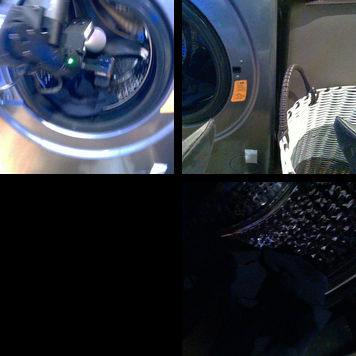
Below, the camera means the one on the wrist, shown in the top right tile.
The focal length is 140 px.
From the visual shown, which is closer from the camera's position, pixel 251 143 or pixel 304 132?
pixel 304 132

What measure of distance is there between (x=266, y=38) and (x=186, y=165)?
264 mm

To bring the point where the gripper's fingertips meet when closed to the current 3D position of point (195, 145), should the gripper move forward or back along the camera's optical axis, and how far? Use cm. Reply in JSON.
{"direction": "back", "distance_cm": 2.9}

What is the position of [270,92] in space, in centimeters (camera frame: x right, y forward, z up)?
(0.4, 36.0, -1.4)

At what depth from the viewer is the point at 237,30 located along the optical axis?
0.28 m

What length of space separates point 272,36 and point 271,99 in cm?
15.6

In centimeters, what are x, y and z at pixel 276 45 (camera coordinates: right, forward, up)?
(1.5, 30.6, 8.6)

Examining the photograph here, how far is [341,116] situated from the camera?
15.58 inches

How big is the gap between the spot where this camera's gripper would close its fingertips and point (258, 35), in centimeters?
22.5

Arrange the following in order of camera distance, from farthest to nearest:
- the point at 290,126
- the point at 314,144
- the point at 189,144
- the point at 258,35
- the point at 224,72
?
the point at 314,144 → the point at 224,72 → the point at 258,35 → the point at 290,126 → the point at 189,144

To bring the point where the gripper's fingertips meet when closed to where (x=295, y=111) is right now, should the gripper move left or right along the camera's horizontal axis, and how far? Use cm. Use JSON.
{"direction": "right", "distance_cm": 4.6}

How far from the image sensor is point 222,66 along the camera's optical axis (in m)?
0.32

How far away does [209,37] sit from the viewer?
289mm

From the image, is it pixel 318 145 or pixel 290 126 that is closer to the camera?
pixel 290 126

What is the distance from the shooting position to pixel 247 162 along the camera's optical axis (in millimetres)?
485

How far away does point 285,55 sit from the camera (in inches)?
13.07

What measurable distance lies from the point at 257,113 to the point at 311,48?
206mm

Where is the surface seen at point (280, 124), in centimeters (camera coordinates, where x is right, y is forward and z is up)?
(1.6, 20.4, -5.3)

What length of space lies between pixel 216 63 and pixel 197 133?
0.27 m

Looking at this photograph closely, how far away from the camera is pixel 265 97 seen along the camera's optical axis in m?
0.36

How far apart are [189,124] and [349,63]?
1.533ft

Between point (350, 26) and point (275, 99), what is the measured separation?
22.6 cm

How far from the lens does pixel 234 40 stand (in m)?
0.29

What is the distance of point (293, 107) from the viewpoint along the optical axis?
0.849 ft

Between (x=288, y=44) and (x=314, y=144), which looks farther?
(x=314, y=144)

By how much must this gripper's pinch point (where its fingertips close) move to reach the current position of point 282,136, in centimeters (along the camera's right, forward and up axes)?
(1.7, 10.4, -4.6)

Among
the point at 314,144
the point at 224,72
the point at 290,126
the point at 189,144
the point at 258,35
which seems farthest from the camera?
the point at 314,144
